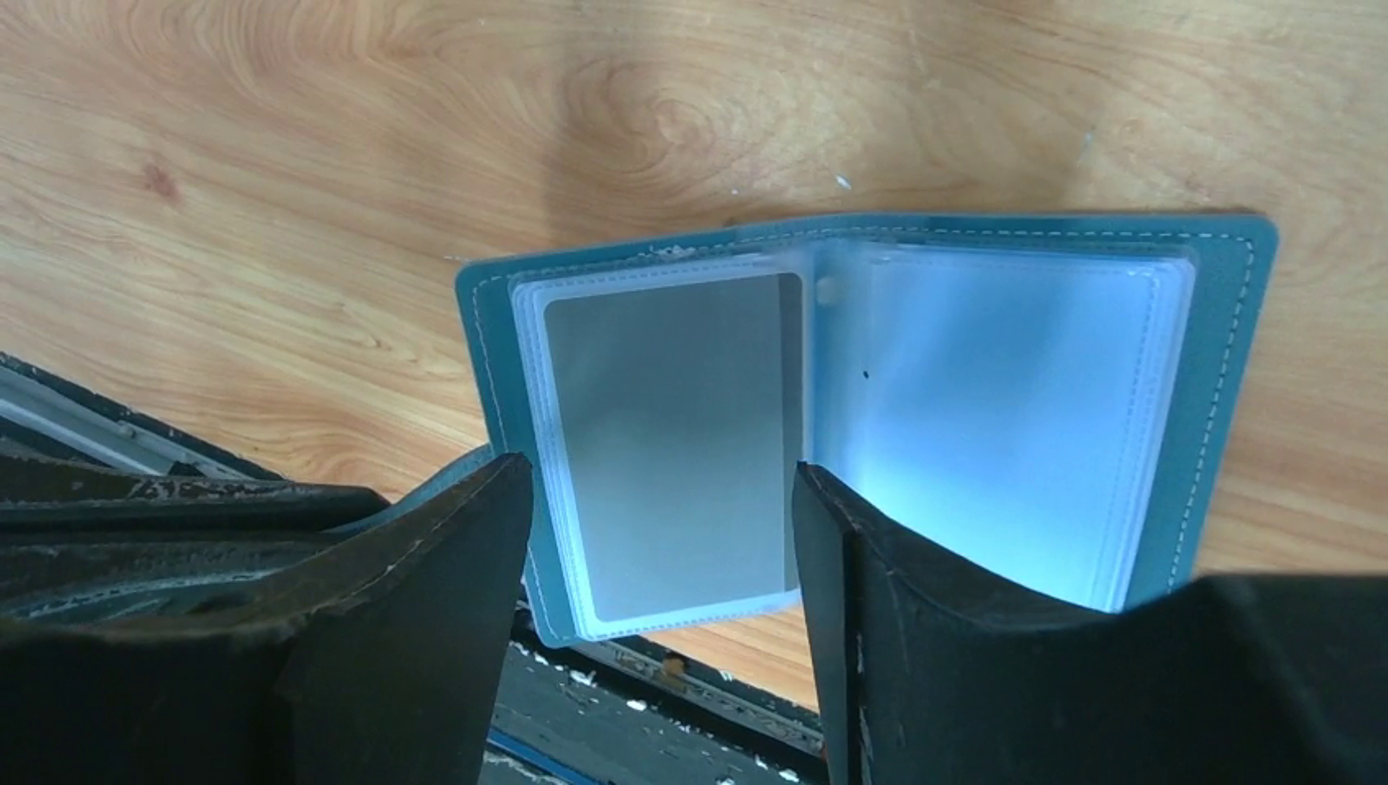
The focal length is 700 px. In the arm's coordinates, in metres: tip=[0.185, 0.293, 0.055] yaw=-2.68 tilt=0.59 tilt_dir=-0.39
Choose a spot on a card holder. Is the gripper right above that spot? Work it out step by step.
Card holder: at (937, 352)
Where the gripper would land: (675, 455)
Error right in the picture ≈ 0.050 m
Error up in the picture ≈ 0.025 m
Picture right, in the arm's axes = (cos(yaw), sin(yaw)) = (cos(-2.68), sin(-2.68)) = (-0.895, -0.445)
Picture up, in the arm's axes = (-sin(yaw), cos(yaw)) = (0.445, -0.895)
Move = error right × picture right + error up × picture up = 0.050 × (-0.895, -0.445) + 0.025 × (0.445, -0.895) = (-0.034, -0.045) m
New position = tip + move = (0.185, 0.293) + (-0.034, -0.045) = (0.151, 0.248) m
Distance to move = √((-0.034)² + (-0.045)²) = 0.056 m
Lined up (within 0.02 m)? 0.056 ≥ 0.02, so no
